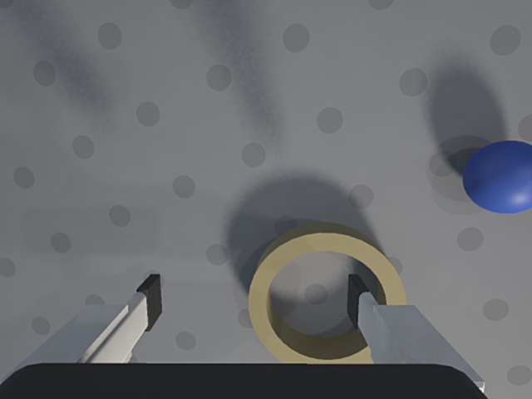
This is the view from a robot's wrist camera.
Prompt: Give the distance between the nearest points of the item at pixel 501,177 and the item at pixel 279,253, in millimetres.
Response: 59

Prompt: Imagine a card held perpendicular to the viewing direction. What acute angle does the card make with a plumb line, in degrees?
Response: 77

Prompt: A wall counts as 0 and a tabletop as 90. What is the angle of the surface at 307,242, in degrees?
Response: 90

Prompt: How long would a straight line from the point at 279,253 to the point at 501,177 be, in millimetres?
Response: 127

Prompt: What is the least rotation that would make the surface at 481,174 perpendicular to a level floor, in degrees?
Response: 27

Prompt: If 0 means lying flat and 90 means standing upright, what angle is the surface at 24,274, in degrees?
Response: 0

